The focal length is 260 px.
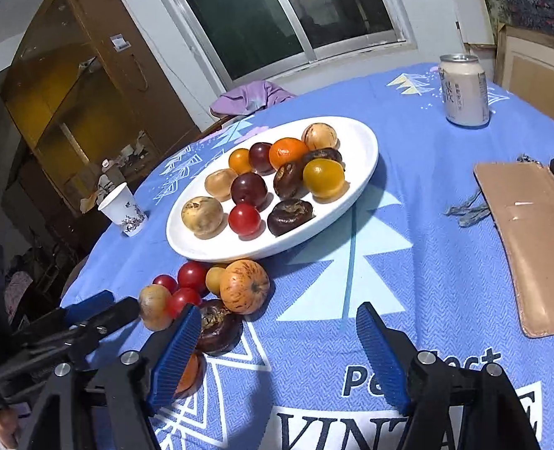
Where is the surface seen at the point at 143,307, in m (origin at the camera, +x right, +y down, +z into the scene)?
(-0.116, 0.070, 0.194)

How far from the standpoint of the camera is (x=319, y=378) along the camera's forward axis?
0.431 feet

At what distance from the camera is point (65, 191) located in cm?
153.5

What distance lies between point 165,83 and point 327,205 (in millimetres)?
1518

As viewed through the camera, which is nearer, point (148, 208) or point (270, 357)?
point (270, 357)

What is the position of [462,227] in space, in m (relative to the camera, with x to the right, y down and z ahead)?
(0.139, 0.000, 0.156)

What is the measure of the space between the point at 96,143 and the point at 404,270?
2094 millimetres

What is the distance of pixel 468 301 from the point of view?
119mm

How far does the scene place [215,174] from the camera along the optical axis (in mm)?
317

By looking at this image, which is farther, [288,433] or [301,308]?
[301,308]

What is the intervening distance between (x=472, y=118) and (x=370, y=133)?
15.0 cm

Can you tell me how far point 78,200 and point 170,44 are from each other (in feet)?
4.388

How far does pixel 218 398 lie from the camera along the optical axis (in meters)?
0.145

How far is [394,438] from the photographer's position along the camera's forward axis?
82 millimetres

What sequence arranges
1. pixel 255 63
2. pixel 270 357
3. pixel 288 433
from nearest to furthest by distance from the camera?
pixel 288 433 → pixel 270 357 → pixel 255 63

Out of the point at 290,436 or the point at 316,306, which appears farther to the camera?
the point at 316,306

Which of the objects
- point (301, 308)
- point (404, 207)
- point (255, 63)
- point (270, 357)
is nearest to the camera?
point (270, 357)

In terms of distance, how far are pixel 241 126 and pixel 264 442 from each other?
0.611 metres

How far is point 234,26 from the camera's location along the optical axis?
1.183 metres

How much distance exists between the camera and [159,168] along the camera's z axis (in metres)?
0.692

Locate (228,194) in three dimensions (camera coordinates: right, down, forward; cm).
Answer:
(-6.1, -3.8, 32.0)

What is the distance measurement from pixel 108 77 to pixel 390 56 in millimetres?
1422

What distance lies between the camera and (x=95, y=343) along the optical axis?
12.2cm
